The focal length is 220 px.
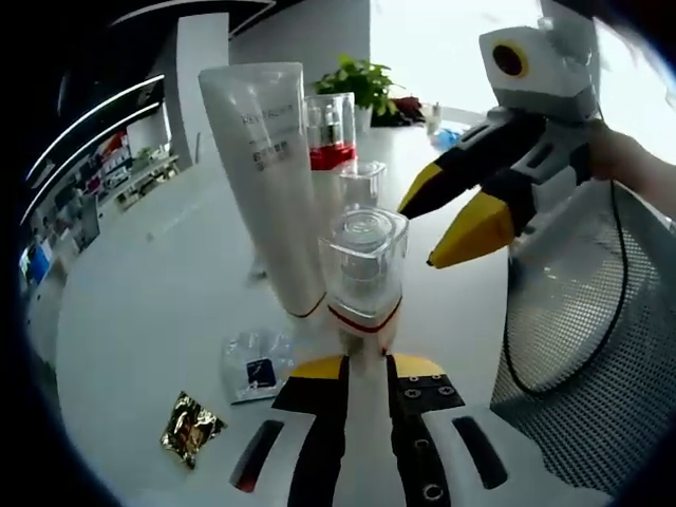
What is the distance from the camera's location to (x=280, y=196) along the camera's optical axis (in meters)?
0.098

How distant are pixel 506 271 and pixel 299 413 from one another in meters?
0.249

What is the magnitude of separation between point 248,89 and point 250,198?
0.164 ft

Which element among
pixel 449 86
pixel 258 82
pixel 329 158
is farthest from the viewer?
pixel 449 86

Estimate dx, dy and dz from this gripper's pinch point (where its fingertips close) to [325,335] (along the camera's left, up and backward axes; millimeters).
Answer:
(26, -11, -50)

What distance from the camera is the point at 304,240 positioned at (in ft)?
0.396

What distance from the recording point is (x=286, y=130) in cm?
9.1

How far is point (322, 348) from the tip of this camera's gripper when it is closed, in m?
0.053

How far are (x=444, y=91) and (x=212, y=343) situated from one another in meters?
2.304

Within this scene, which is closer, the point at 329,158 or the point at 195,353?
the point at 329,158

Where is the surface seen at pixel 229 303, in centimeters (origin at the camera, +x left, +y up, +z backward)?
(13.4, -4.5, -19.8)

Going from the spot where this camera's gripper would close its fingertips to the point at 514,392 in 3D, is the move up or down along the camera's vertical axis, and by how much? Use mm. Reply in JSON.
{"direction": "down", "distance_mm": 53}

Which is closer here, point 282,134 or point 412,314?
point 282,134

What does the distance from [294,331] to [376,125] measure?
1068 mm

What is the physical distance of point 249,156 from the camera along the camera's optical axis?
7.7 centimetres

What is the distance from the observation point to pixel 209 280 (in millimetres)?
222

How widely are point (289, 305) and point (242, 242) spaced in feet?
0.595

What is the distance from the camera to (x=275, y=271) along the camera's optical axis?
12.1 cm

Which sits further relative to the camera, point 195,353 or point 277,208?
point 195,353

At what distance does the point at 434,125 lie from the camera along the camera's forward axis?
85.6cm

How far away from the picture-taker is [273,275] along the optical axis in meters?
0.123

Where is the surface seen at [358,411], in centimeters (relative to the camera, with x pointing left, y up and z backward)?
(0.2, -10.3, -12.8)

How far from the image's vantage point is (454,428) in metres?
0.046

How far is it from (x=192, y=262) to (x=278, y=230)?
24.0 centimetres

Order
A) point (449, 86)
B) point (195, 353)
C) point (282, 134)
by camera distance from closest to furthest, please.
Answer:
point (282, 134), point (195, 353), point (449, 86)

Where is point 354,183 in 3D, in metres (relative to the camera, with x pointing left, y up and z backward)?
(0.003, 0.040, -0.112)

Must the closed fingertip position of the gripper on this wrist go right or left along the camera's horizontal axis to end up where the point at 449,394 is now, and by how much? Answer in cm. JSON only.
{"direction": "right", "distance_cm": 3.5}
